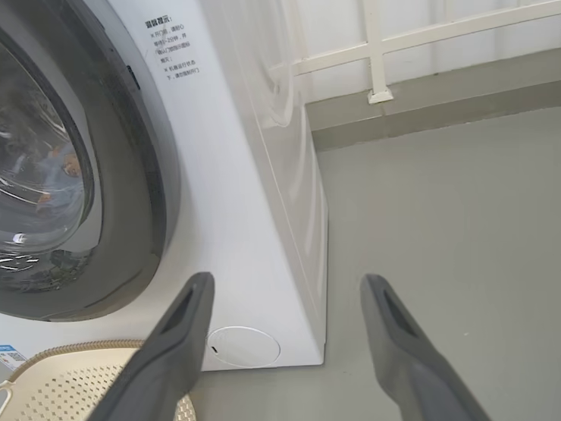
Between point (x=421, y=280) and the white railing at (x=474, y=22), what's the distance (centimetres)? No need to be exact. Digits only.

74

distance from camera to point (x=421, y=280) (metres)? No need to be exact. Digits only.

0.65

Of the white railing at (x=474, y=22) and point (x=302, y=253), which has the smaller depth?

point (x=302, y=253)

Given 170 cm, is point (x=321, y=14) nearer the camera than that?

yes

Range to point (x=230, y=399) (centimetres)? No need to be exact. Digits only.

56

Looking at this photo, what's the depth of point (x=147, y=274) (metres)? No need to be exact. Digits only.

0.40

